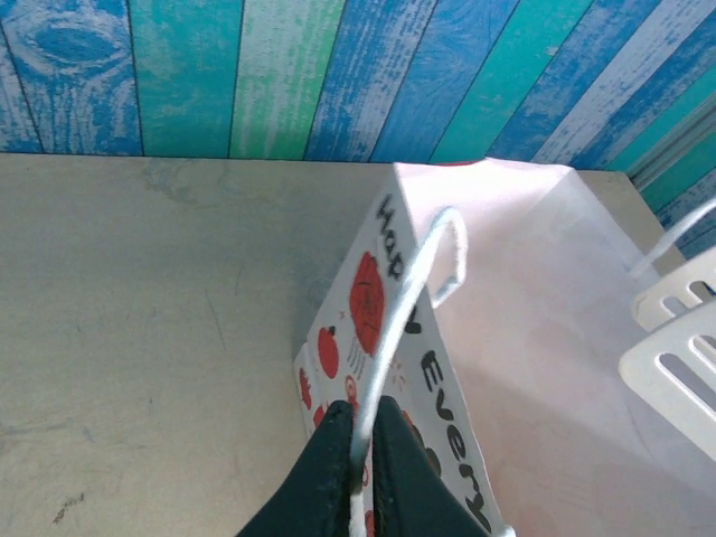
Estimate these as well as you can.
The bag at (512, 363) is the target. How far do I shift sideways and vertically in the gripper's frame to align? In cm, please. 9 to the right; 10 down
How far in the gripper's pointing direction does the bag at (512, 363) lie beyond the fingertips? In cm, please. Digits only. 15
